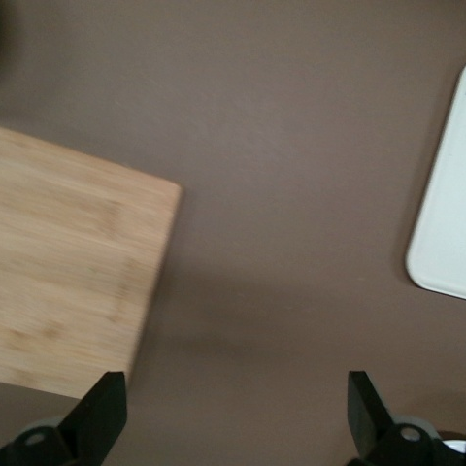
Laterally, the bamboo cutting board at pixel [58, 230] lies away from the gripper tips by 18.5 cm to the left.
The forward offset of the bamboo cutting board from the gripper's fingertips along the approach axis is 20.1 cm.
Looking through the wrist camera, the vertical separation between the gripper's forward line and the bamboo cutting board is 5.1 cm up.
